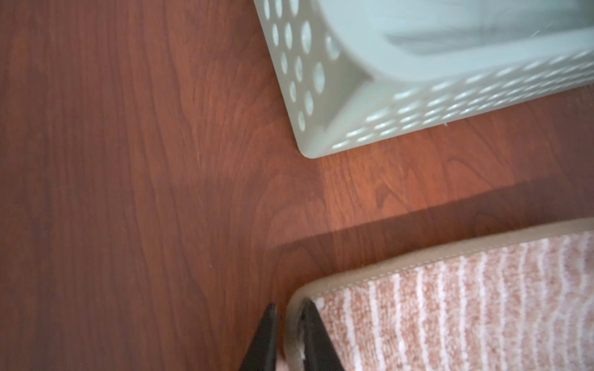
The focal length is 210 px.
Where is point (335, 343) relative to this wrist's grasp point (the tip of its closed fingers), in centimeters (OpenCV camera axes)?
(2.1, 1.9, 0.5)

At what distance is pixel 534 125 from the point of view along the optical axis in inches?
6.45

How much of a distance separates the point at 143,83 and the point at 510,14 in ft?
0.926

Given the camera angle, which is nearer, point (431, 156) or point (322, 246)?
point (322, 246)

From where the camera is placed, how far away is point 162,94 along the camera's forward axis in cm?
11.5

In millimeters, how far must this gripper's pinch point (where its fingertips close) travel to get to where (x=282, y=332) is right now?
22

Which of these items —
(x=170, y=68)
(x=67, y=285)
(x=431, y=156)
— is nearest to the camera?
(x=67, y=285)

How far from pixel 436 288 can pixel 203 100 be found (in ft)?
0.527

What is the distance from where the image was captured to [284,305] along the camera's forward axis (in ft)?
0.362

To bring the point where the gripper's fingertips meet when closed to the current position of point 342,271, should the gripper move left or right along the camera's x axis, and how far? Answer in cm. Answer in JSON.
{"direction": "right", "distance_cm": 2.8}

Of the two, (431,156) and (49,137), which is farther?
(431,156)

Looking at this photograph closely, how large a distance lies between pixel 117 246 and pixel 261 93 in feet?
0.349

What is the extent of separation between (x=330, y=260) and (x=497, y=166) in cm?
14.2

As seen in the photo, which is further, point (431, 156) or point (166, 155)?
point (431, 156)

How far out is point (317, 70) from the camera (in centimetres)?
7.5

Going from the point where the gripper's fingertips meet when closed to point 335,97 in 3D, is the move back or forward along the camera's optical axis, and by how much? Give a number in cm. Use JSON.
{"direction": "back", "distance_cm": 2.6}

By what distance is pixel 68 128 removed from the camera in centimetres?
10.4

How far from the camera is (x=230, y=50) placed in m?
0.127

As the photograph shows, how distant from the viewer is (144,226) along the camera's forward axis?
0.104 meters

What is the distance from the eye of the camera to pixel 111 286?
0.320 ft

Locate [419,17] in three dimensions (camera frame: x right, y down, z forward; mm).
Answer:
(94, -120, 154)

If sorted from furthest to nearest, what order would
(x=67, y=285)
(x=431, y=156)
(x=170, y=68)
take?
1. (x=431, y=156)
2. (x=170, y=68)
3. (x=67, y=285)

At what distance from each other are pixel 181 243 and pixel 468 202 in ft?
0.593

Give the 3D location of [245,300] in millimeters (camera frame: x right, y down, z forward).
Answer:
(-25, 53, 107)

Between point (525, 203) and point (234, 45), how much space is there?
226 mm

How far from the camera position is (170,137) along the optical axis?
112 millimetres

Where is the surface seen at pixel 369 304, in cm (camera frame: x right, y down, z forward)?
(3.8, 5.3, 10.4)
